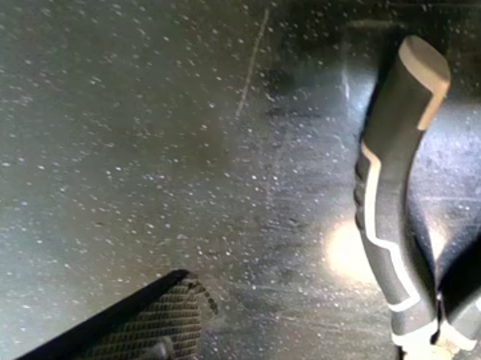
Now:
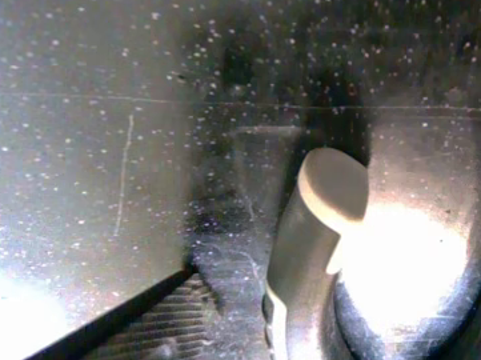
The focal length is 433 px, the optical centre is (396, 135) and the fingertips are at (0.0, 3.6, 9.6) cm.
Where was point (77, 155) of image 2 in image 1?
[220, 44]
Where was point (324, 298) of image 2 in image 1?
[410, 158]
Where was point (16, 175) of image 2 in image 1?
[169, 62]
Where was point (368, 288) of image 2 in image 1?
[432, 172]
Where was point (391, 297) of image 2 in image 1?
[450, 183]
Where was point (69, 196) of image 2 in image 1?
[207, 82]
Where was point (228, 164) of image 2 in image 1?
[335, 54]
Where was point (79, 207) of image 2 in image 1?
[212, 92]
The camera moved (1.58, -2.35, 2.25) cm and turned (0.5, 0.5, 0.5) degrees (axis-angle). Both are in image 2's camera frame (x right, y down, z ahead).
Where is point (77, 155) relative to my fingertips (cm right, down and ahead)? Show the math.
Match in image 1: (220, 44)
Lens distortion: small
With the camera's turn undone = (220, 44) rotated by (-0.5, -0.5, -0.5) degrees = (215, 49)
Shift in x = 215 - 77 = 138 px
Pixels from centre = 215 - 396 = -181 px
Depth = (focal length * move right - pixels from centre * move ahead) / shift = (433 * 1.58 - (-181) * 2.25) / 138 = (684.14 - (-407.25)) / 138 = 1091.39 / 138 = 7.9 cm
Right of the camera = (x - centre x) * depth / focal length = (77 - 396) * 7.9 / 433 = -5.8 cm
Down from the camera = (y - centre y) * depth / focal length = (155 - 135) * 7.9 / 433 = 0.4 cm
Offset = (right, down, depth) - fingertips = (-5.8, 0.4, 7.9) - (0.0, 3.6, 9.6) = (-5.8, -3.2, -1.7) cm
If I closed now, would that point be between the fingertips? no
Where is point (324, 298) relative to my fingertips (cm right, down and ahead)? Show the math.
Match in image 1: (410, 158)
Lens distortion: small
With the camera's turn undone = (410, 158) rotated by (-0.5, -0.5, -0.5) degrees = (406, 162)
Shift in y = 162 - 298 = -136 px
Pixels from centre = 162 - 135 = 27 px
Depth = (focal length * move down - pixels from centre * move ahead) / shift = (433 * (-2.35) - 27 * 2.25) / (-136) = (-1017.55 - 60.75) / (-136) = -1078.3 / (-136) = 7.9 cm
Right of the camera = (x - centre x) * depth / focal length = (324 - 396) * 7.9 / 433 = -1.3 cm
Down from the camera = (y - centre y) * depth / focal length = (298 - 135) * 7.9 / 433 = 3.0 cm
Offset = (right, down, depth) - fingertips = (-1.3, 3.0, 7.9) - (0.0, 3.6, 9.6) = (-1.3, -0.6, -1.7) cm
If I closed now, would that point be between the fingertips? maybe
